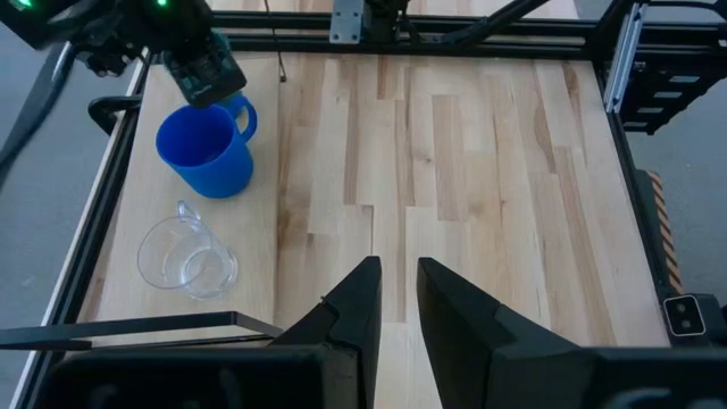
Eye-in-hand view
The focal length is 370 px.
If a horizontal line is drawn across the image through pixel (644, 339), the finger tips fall above it.
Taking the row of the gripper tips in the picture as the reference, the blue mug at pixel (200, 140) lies above it.
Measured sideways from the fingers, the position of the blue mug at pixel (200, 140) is 8.5 in left.
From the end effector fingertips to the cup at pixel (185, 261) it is 15.5 in.
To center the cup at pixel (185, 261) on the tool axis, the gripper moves 8.8 in left and 5.9 in down.
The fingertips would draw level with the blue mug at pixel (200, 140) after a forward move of 14.1 in.
